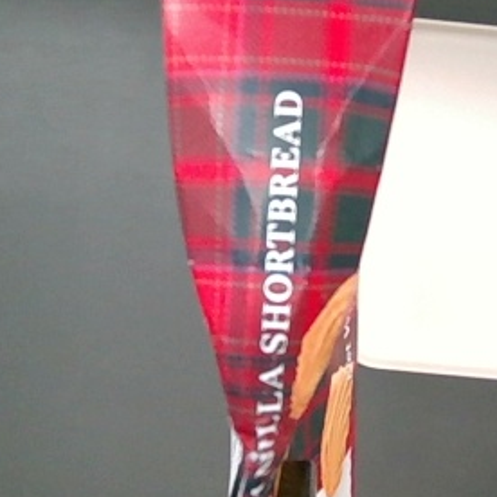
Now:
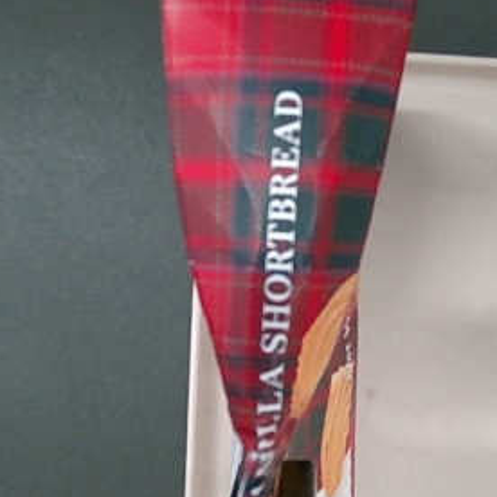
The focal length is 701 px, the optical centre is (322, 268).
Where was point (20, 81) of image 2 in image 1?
hidden
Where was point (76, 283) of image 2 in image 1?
hidden
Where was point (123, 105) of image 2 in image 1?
hidden
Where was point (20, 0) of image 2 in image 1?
out of view
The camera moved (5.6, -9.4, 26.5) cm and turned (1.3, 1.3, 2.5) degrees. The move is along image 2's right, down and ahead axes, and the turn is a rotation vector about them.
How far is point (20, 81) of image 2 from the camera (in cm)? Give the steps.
Same point in image 1: hidden, so can't triangulate
Depth ≈ 26.5 cm
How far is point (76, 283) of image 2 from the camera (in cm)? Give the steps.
Same point in image 1: hidden, so can't triangulate
Depth ≈ 27.1 cm
